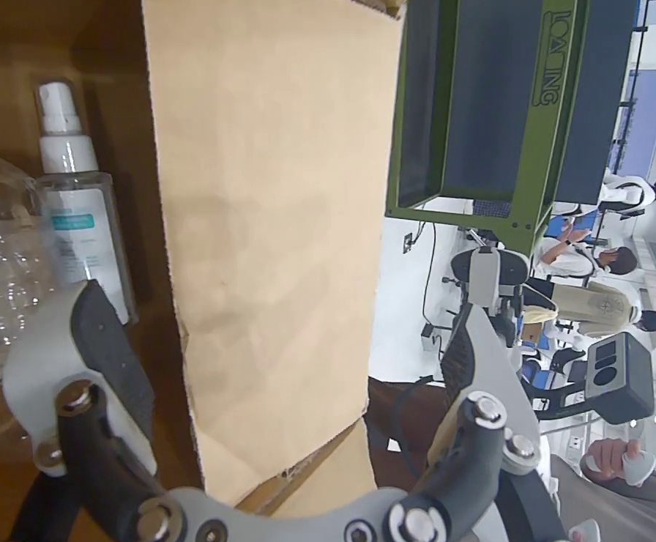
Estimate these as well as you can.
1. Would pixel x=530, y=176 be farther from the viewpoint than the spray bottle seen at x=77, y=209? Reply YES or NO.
YES
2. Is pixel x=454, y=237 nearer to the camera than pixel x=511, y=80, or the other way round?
pixel x=511, y=80
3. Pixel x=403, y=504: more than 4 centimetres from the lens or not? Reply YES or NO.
YES
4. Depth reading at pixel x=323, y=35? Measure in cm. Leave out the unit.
14.4
